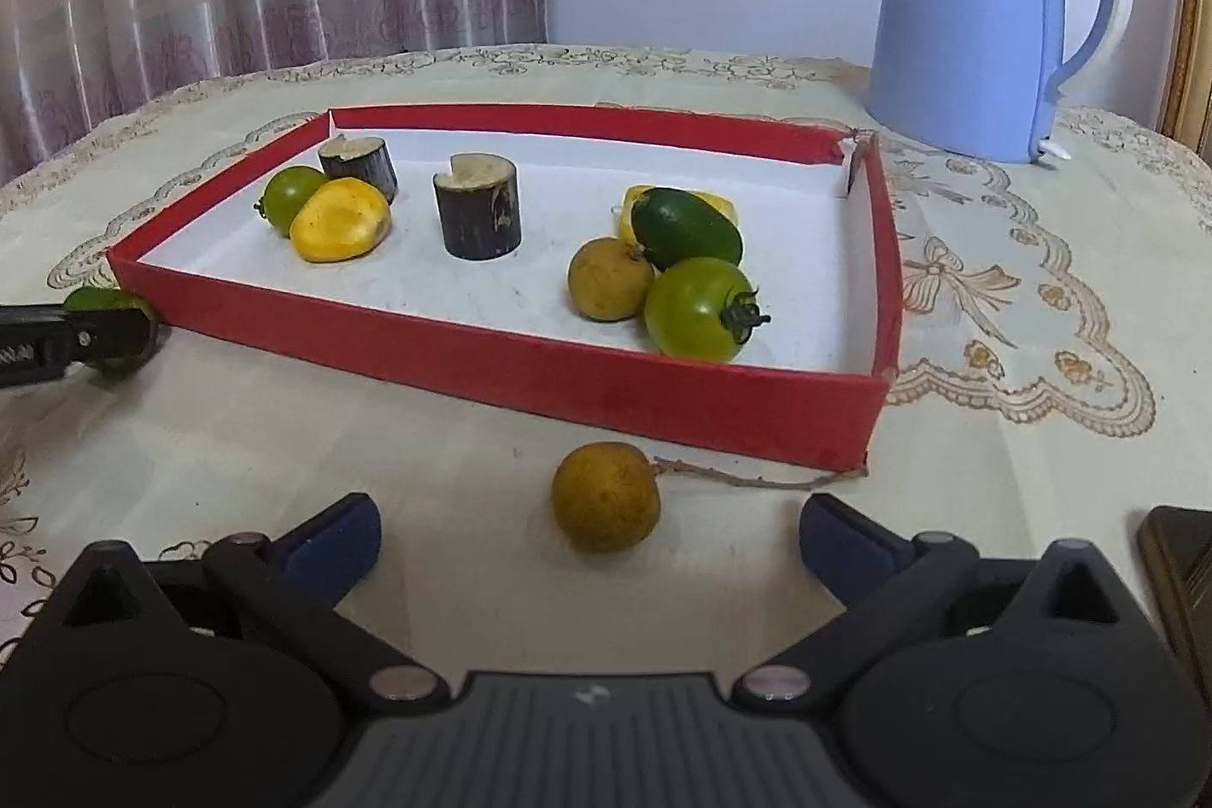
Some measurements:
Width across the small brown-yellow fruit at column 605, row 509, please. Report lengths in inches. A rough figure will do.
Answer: roughly 1in
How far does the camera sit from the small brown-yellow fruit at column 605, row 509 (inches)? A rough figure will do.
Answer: roughly 6in
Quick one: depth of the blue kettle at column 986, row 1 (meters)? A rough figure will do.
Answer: roughly 0.32m
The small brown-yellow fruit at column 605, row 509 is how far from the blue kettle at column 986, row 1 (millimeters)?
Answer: roughly 420mm
